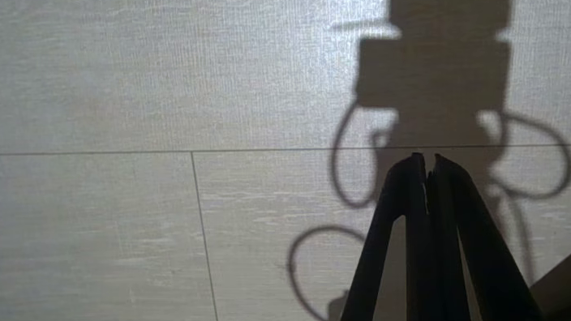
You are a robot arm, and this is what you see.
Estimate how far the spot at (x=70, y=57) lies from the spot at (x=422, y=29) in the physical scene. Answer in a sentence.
In the real scene, the spot at (x=422, y=29) and the spot at (x=70, y=57) are separated by 12.3 in, point to point.
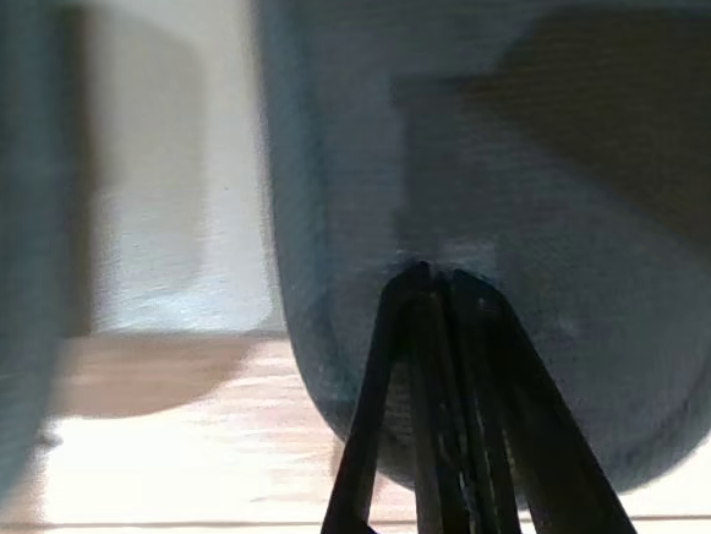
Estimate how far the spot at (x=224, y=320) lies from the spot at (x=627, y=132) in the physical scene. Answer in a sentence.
In the real scene, the spot at (x=627, y=132) and the spot at (x=224, y=320) are separated by 4.1 in, point to point.
